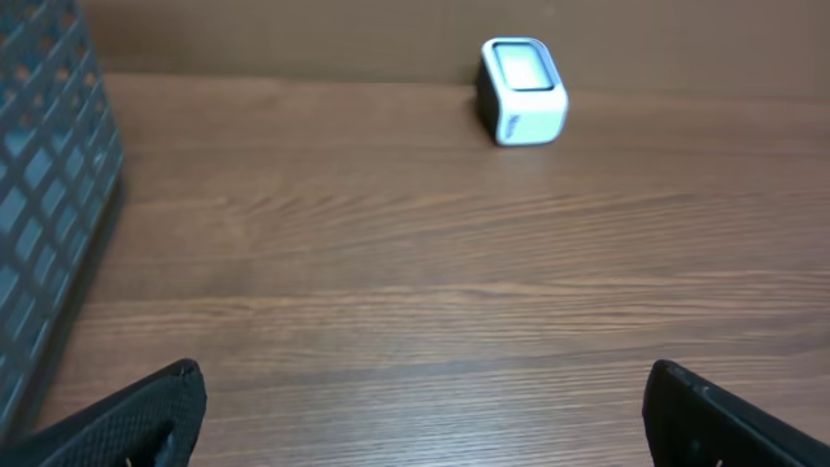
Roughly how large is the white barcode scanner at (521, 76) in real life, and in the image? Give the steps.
Real size ≈ 13.9 cm
Endpoints: (521, 38), (521, 144)
Apparent size = 144 - 38 = 106 px
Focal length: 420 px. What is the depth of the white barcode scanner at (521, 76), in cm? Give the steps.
Distance = focal length · real size / apparent size = 420 · 13.9 / 106 = 55.1 cm
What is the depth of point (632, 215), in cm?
46.7
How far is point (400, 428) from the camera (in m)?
0.284
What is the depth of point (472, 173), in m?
0.488
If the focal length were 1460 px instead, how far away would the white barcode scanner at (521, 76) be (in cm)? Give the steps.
Distance = focal length · real size / apparent size = 1460 · 13.9 / 106 = 191.5 cm
